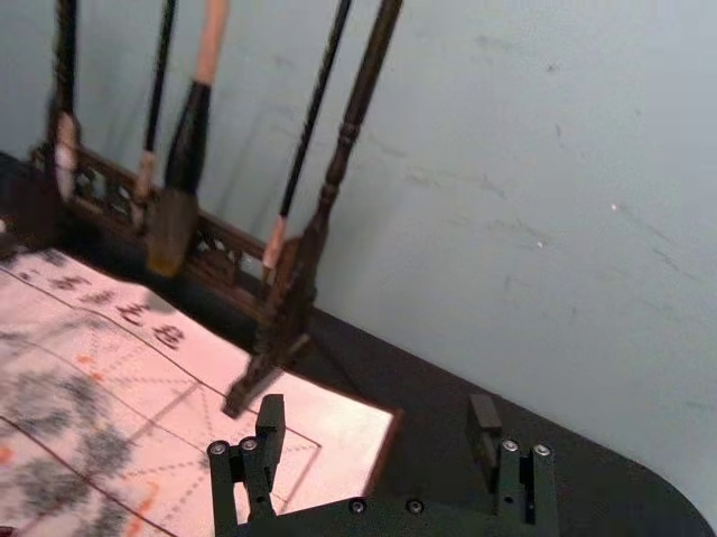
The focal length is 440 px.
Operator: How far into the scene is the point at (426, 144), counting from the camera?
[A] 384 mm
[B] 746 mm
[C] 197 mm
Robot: A
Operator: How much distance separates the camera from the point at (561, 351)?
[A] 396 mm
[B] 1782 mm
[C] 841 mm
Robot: A
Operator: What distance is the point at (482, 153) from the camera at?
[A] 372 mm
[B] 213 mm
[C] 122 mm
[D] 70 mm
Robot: A
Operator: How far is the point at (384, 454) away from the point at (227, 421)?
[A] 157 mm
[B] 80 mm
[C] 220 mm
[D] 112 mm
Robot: D
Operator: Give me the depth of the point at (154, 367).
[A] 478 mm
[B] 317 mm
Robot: B
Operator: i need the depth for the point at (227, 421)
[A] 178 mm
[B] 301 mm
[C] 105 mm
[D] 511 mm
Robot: B
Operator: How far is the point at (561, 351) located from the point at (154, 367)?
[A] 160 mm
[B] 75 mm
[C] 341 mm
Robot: C
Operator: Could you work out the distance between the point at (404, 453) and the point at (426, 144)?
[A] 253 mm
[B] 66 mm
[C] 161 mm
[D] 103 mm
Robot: A
